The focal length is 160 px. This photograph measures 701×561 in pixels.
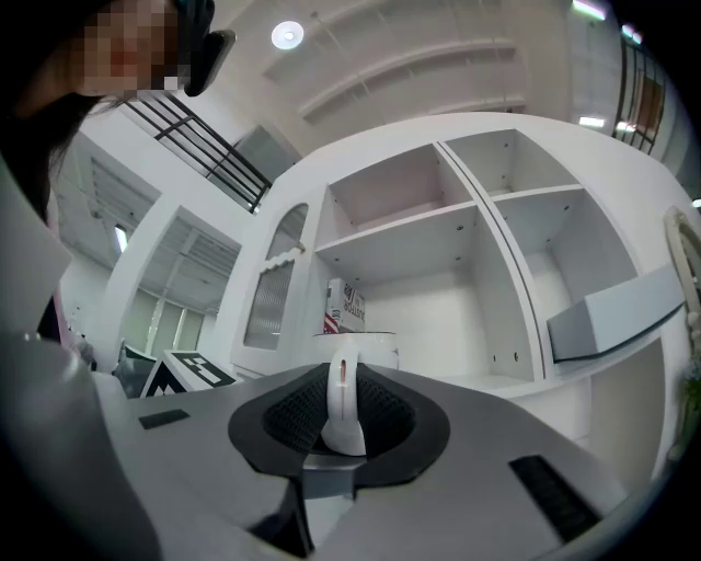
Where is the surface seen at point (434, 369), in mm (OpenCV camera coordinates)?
(227, 241, 382)

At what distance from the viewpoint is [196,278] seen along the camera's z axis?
3.07m

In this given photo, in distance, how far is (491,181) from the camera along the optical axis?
451 millimetres

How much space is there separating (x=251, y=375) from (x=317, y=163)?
6.731 feet

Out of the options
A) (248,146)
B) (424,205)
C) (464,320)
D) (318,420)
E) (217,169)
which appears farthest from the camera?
(248,146)

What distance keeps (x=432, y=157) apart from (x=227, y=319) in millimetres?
1607

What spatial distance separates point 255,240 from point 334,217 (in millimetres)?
1271

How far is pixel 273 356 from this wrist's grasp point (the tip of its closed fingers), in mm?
305

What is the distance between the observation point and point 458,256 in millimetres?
410

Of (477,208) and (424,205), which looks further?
(424,205)

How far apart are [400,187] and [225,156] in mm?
2716

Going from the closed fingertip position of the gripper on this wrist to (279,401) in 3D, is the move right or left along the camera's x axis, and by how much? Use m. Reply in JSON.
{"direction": "left", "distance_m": 0.023}

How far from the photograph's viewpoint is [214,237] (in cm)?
152.9

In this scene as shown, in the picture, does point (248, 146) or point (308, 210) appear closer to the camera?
point (308, 210)

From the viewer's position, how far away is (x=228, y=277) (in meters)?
2.92

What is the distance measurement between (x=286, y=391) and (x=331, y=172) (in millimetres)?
1583

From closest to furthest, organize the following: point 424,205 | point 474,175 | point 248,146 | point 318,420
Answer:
point 318,420 < point 474,175 < point 424,205 < point 248,146

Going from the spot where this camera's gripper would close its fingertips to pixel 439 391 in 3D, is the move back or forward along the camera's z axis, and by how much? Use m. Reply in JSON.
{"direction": "back", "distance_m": 0.043}

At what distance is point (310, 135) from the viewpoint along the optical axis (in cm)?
300.0

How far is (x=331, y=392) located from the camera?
91 millimetres

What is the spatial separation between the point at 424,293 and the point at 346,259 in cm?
26.1

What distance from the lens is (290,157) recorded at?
3.20 meters

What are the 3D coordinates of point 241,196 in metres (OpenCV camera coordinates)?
(-1.510, -1.163, 1.939)

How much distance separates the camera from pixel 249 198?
204.9 centimetres

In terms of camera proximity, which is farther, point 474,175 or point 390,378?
point 474,175

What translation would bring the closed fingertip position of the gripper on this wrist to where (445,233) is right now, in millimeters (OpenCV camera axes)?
(226, -158, 234)

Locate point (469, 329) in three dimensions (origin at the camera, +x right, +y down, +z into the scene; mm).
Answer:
(322, 133, 378)
